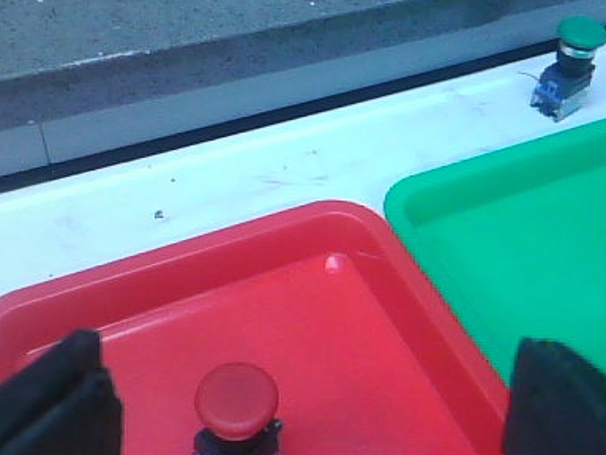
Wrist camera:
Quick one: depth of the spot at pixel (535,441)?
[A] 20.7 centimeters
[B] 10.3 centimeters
[B] 10.3 centimeters
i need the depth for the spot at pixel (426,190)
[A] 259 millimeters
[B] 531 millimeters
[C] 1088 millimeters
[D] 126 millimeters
[B] 531 millimeters
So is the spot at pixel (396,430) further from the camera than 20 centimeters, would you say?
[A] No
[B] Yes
[B] Yes
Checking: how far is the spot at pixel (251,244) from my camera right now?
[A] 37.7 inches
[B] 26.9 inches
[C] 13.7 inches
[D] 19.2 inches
[D] 19.2 inches
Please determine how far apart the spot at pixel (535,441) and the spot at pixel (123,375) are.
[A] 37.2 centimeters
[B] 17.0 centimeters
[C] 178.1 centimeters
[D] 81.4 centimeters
[A] 37.2 centimeters
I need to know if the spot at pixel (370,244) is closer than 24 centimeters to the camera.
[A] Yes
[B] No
[B] No
